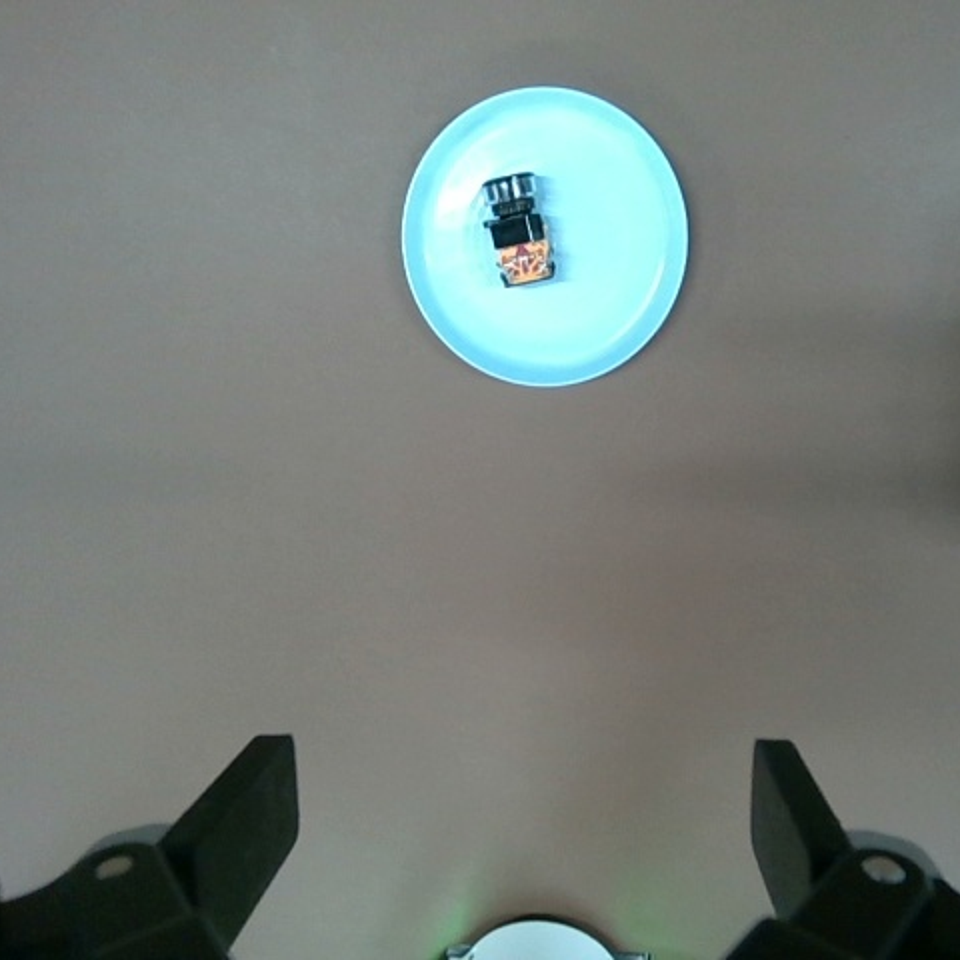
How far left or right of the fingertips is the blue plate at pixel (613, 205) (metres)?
right: 0.036 metres

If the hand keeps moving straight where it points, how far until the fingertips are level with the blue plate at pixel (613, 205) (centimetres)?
about 36.2 centimetres

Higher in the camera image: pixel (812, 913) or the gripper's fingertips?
the gripper's fingertips

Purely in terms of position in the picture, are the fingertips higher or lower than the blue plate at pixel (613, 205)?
lower

